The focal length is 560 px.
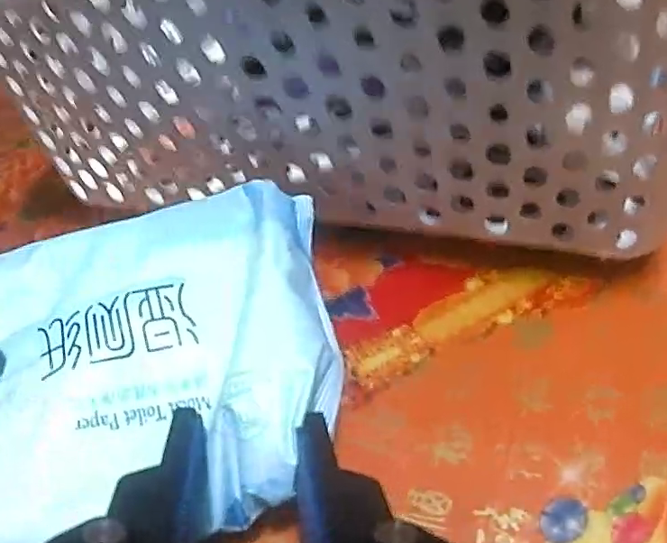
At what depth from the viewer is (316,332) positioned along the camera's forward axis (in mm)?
131

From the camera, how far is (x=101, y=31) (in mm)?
155

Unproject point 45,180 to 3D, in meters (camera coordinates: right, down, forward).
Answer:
(-0.171, -0.056, 0.297)

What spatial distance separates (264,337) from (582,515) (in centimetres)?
9.8

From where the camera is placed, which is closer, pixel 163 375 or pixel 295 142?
pixel 163 375

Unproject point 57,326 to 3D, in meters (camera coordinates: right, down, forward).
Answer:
(-0.070, 0.014, 0.129)

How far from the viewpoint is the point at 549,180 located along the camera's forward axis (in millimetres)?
159

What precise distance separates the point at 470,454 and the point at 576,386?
0.133 ft

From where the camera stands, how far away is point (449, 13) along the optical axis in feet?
0.410

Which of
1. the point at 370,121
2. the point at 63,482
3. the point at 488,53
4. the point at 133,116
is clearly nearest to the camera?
the point at 63,482

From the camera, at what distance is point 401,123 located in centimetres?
15.7

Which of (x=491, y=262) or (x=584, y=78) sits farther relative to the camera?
(x=491, y=262)

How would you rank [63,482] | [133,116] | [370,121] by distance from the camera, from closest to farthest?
[63,482] < [370,121] < [133,116]

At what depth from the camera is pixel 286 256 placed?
143mm

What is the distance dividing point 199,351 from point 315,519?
54mm

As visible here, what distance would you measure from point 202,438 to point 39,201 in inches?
9.08

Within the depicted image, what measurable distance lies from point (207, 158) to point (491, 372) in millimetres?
122

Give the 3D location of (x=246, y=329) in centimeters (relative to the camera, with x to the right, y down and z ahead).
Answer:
(-2.0, 1.4, 12.9)

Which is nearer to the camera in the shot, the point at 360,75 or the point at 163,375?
the point at 163,375

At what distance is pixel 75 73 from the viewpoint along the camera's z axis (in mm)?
175

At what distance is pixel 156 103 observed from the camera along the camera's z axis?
176 millimetres

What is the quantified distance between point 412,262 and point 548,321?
0.055 m

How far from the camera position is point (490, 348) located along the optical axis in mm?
172
